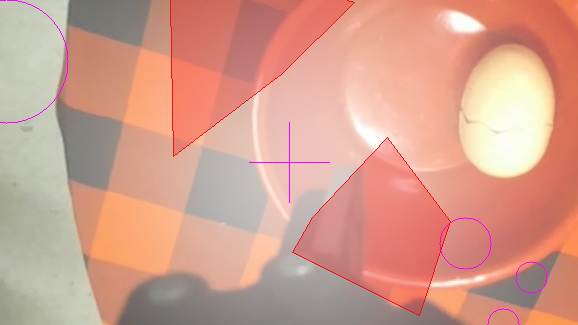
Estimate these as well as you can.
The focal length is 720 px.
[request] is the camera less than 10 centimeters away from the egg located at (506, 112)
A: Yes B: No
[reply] B
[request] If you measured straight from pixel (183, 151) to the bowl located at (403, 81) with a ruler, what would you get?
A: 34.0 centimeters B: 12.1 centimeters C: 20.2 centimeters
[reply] B
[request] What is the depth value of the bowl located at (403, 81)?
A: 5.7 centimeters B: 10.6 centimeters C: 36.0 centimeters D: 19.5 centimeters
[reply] C
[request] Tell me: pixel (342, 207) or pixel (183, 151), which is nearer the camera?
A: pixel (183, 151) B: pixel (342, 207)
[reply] B
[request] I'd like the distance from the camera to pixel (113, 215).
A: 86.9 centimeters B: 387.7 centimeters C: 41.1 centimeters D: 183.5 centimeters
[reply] C
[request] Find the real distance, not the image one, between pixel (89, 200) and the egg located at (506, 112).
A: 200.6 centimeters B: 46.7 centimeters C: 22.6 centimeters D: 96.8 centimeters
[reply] C
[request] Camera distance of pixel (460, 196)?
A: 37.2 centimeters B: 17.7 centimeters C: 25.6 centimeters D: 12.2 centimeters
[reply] A
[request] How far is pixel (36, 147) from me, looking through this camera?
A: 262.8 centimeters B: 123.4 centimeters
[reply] B
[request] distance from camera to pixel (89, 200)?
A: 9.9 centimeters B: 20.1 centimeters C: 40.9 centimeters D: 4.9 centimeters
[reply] C
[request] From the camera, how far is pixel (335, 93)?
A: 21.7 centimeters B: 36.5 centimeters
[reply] B
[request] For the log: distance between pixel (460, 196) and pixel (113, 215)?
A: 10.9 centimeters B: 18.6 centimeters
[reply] B
